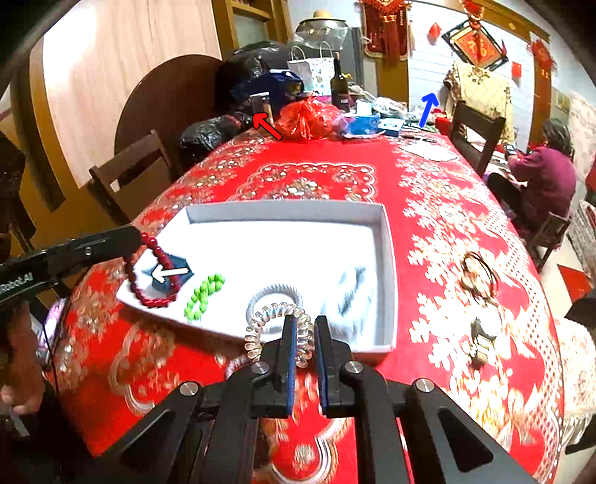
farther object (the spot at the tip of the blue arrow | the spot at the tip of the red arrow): The spot at the tip of the blue arrow
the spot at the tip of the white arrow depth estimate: 0.264m
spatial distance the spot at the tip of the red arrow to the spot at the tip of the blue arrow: 2.451m
